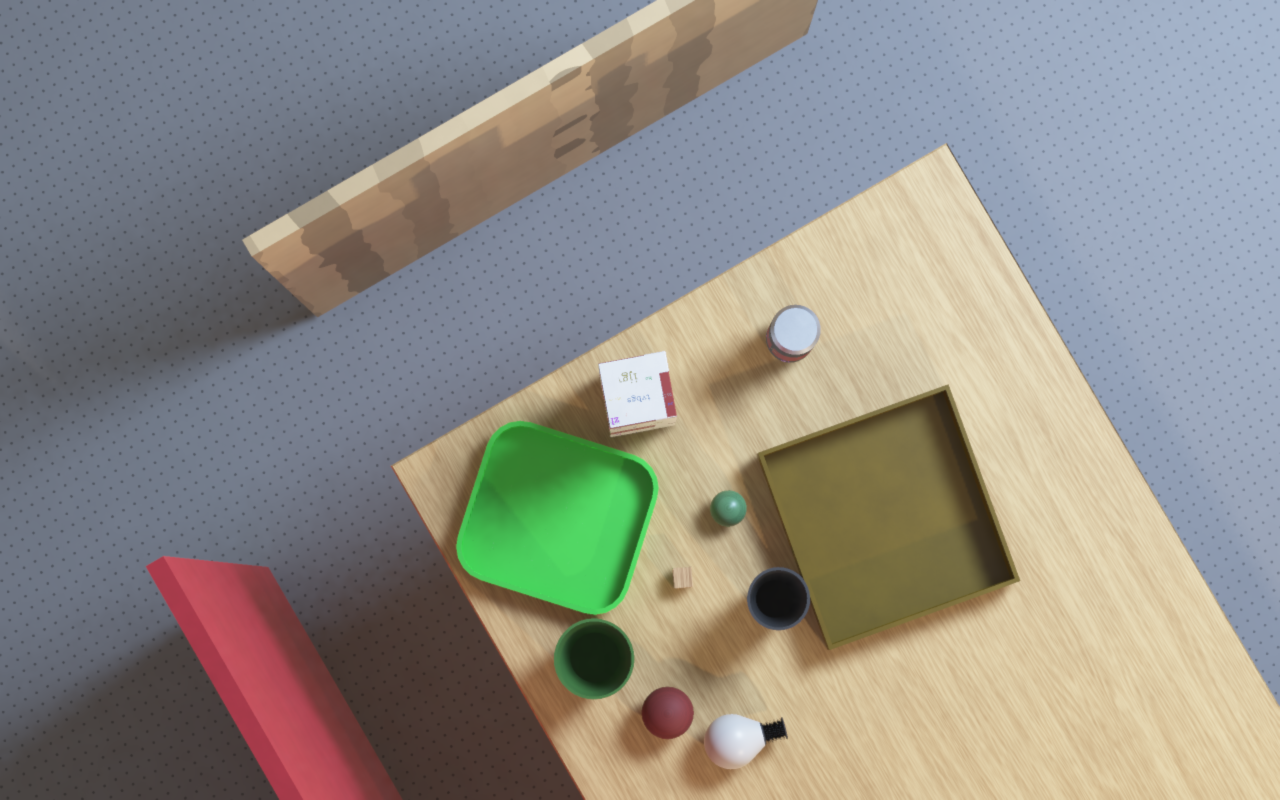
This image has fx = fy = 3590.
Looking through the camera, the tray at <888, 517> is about 3.91 m away.
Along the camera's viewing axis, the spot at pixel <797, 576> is 3.81 m out.
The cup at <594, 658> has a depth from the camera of 3.90 m.
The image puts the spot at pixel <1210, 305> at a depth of 4.59 m.
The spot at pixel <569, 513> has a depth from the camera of 3.91 m.
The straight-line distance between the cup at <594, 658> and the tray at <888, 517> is 0.35 m.
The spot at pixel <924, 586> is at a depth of 3.91 m.
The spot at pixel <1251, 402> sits 4.58 m from the camera.
